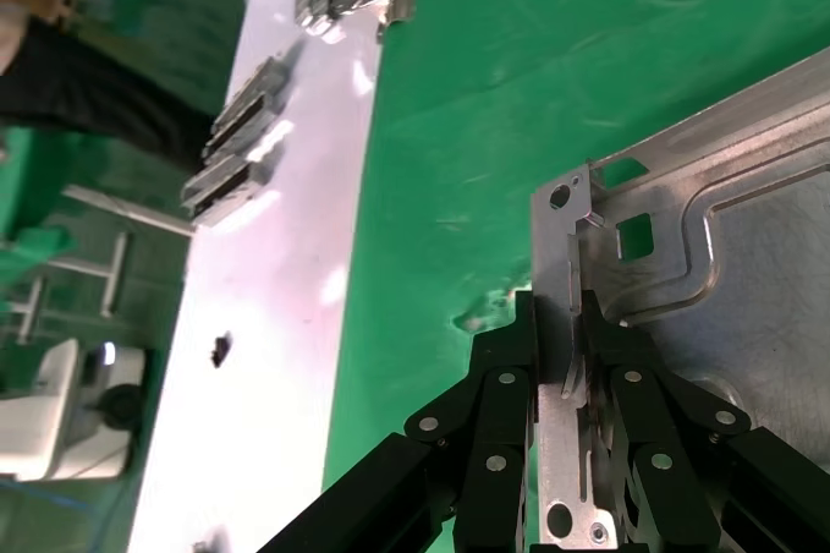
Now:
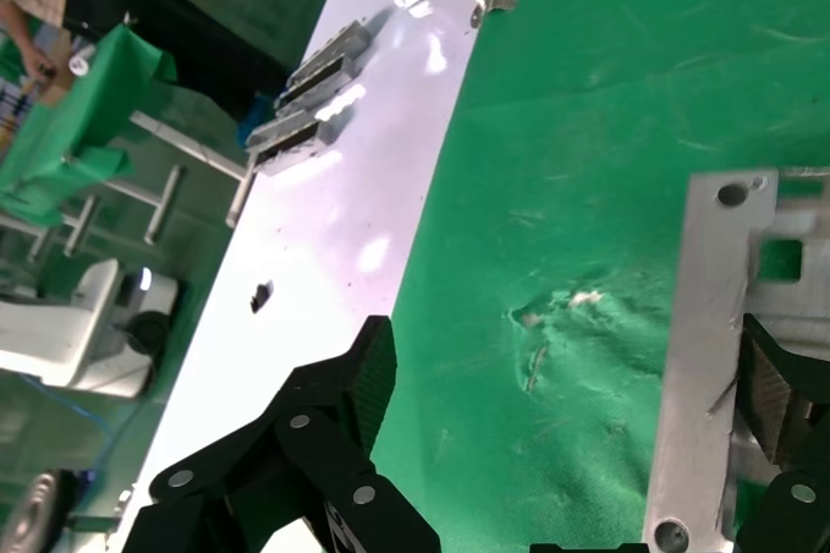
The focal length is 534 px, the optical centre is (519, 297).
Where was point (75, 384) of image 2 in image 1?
[52, 475]
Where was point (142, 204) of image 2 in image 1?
[93, 278]
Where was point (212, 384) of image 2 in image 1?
[185, 448]
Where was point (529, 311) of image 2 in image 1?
[471, 315]
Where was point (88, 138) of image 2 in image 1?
[21, 221]
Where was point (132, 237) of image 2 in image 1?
[88, 313]
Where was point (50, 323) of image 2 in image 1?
[16, 416]
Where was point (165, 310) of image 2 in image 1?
[135, 381]
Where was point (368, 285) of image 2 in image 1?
[324, 319]
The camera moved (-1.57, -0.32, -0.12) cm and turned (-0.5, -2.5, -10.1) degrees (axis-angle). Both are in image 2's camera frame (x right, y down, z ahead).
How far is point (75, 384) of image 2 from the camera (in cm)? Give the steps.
Match in image 1: (52, 475)
Lens distortion: small
With the camera's turn undone = (52, 475) rotated by (0.5, 2.5, 10.1) degrees = (70, 384)
Parallax in x = 70 − 75 = -5 px, too small to triangulate
Estimated depth ≈ 205.1 cm
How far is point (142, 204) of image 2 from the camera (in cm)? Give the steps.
Match in image 1: (93, 278)
Lens distortion: small
With the camera's turn undone = (93, 278) rotated by (0.5, 2.5, 10.1) degrees = (139, 204)
Parallax in x = 139 − 142 = -3 px, too small to triangulate
Estimated depth ≈ 305.2 cm
